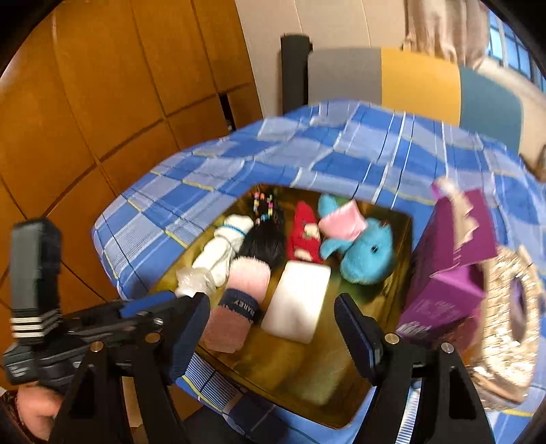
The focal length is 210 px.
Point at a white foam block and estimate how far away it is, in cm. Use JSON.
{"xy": [294, 309], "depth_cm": 22.4}
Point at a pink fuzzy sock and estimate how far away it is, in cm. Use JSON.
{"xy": [230, 321], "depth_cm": 21.2}
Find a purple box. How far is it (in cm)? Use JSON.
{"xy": [446, 289], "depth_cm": 11.3}
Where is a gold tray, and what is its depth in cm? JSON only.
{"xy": [315, 381], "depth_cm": 18.0}
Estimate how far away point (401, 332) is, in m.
0.180
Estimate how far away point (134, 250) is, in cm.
39.9
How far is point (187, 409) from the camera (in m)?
0.584
